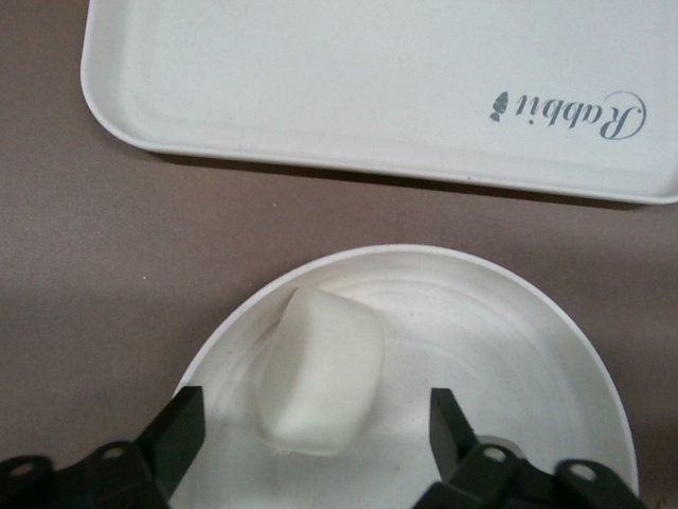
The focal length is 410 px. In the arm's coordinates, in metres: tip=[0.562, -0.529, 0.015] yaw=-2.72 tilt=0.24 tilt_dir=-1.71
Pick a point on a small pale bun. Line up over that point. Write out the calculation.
Small pale bun: pixel (321, 372)
Going straight down, the gripper lands at: (316, 414)
Gap right in the image ~ 0.000 m
Gap up in the image ~ 0.021 m
Image right, in the arm's axes = (cos(yaw), sin(yaw)) = (cos(-2.72), sin(-2.72)) = (-0.912, -0.409)
Image up, in the arm's axes = (-sin(yaw), cos(yaw)) = (0.409, -0.912)
Move = gap right * image right + gap up * image up = 0.000 * (-0.912, -0.409) + 0.021 * (0.409, -0.912) = (0.009, -0.019) m
Goal = tip + move = (0.562, -0.529) + (0.009, -0.019) = (0.571, -0.548) m
Length of the move = sqrt(0.009**2 + (-0.019)**2) = 0.021 m
Lined up before moving (within 0.02 m)? 0.021 >= 0.02, so no
